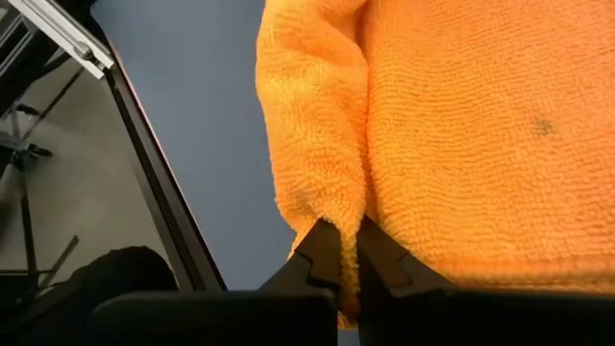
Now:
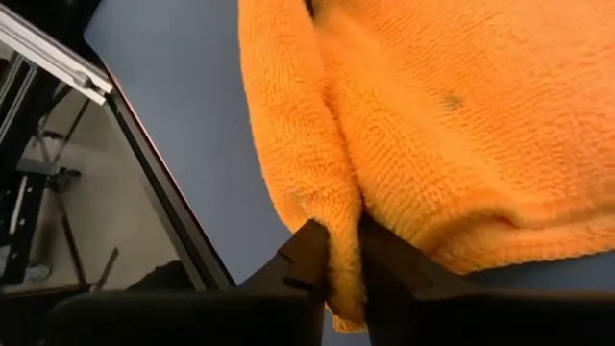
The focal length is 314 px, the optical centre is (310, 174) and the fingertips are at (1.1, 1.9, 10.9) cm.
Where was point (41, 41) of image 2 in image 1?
[48, 6]
